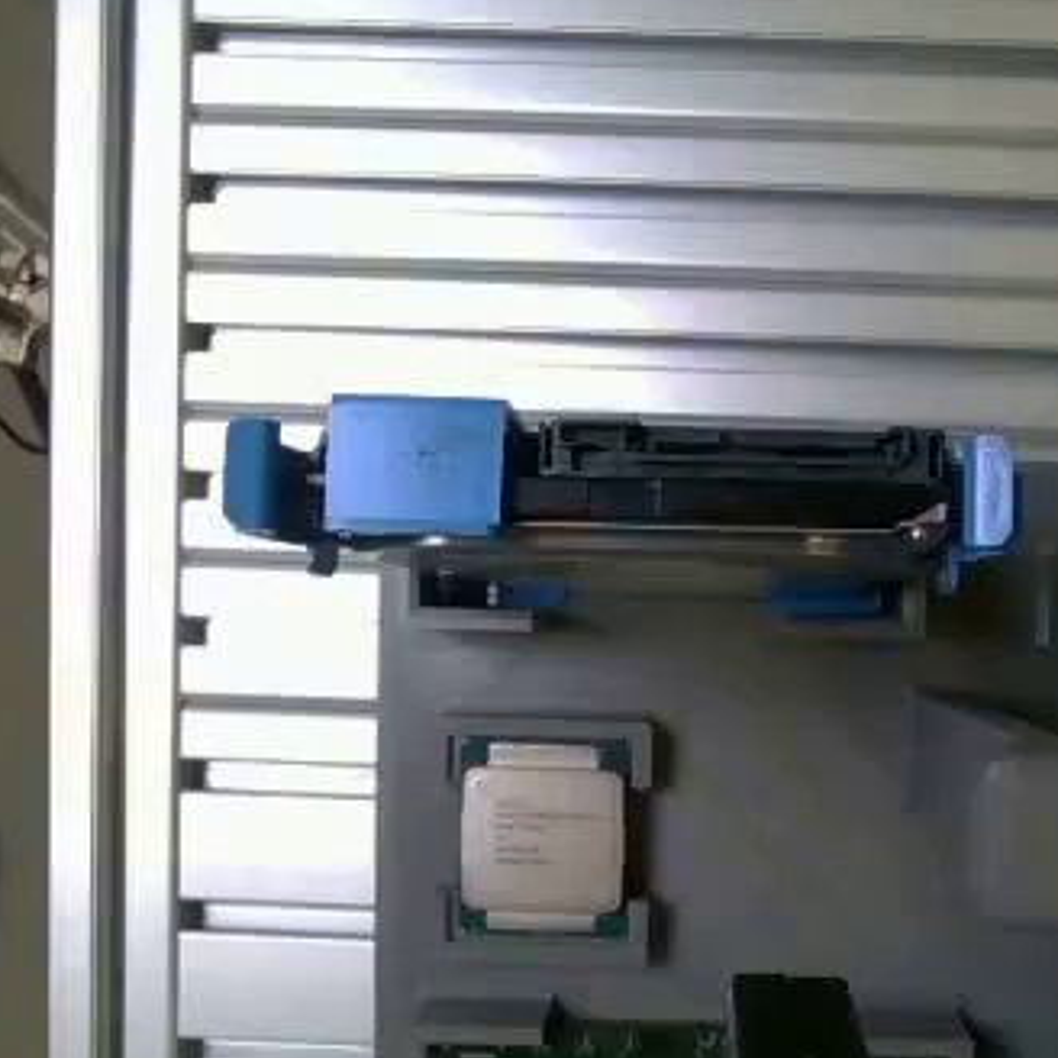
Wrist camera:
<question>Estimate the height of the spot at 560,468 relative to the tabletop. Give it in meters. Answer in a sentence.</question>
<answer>Its height is 0.155 m.</answer>
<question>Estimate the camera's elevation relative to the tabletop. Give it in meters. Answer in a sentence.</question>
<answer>It's 0.345 m up.</answer>
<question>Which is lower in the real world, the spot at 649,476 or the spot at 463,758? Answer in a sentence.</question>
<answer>The spot at 463,758 is lower.</answer>
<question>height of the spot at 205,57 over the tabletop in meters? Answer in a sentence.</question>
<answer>Its height is 0.000 m.</answer>
